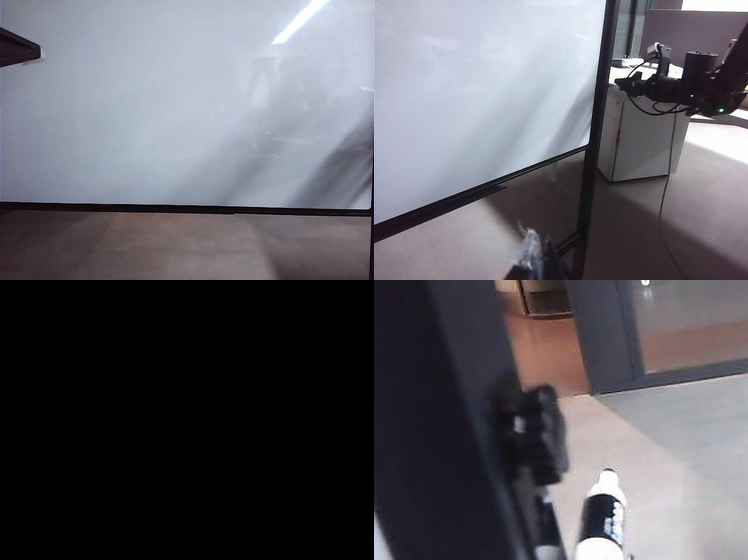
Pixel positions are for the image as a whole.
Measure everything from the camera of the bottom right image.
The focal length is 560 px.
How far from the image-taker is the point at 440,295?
0.363ft

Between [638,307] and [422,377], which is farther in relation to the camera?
[638,307]

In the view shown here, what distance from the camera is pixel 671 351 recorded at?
2690 millimetres

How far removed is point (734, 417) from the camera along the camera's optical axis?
2.273 m

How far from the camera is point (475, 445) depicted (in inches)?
4.66

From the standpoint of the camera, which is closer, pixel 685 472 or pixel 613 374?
pixel 685 472

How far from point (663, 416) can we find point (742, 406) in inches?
13.51

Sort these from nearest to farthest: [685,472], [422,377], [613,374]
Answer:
[422,377] < [685,472] < [613,374]

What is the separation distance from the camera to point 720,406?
7.881ft

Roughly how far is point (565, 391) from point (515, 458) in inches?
110.25

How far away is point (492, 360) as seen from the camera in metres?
0.123

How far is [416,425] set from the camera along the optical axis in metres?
0.118

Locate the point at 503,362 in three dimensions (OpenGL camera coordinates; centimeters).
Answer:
(-1.2, 1.2, -12.6)

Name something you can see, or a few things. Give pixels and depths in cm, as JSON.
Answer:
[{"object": "black cap", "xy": [604, 518], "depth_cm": 16.6}]

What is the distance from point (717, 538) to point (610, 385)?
131.9cm

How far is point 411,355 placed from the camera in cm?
11.3

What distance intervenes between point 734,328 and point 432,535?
267.0 cm

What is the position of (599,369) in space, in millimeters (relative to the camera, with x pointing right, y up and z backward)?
(184, 242, -2719)
